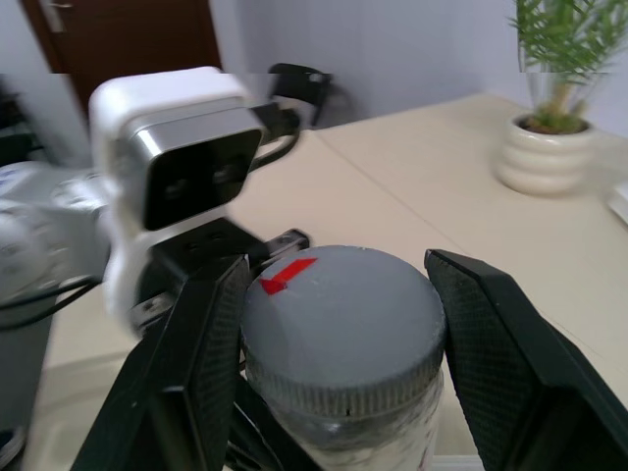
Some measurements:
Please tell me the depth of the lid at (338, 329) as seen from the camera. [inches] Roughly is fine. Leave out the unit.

3

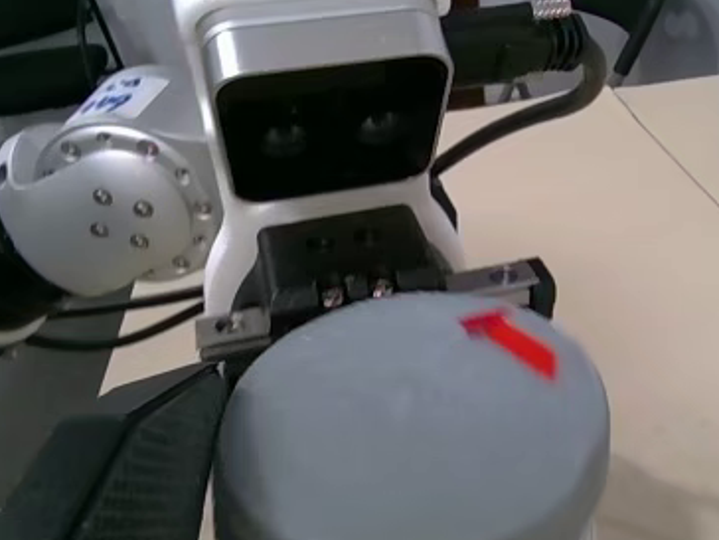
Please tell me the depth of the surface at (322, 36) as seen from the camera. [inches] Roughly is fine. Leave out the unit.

5

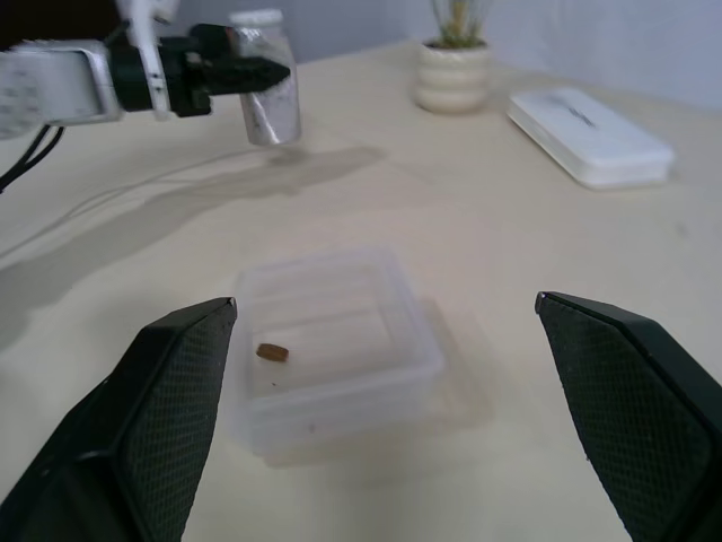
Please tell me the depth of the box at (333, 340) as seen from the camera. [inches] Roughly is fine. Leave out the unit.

10

